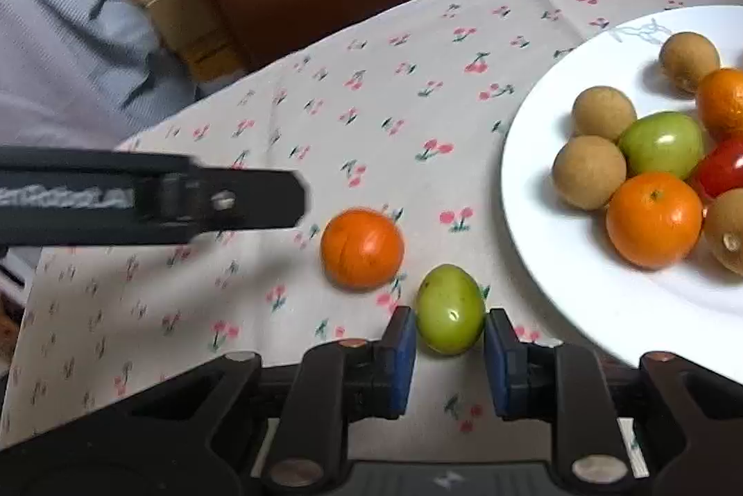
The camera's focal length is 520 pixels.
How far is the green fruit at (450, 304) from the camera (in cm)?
15.8
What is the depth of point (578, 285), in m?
0.17
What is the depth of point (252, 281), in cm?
22.9
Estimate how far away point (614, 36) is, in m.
0.24
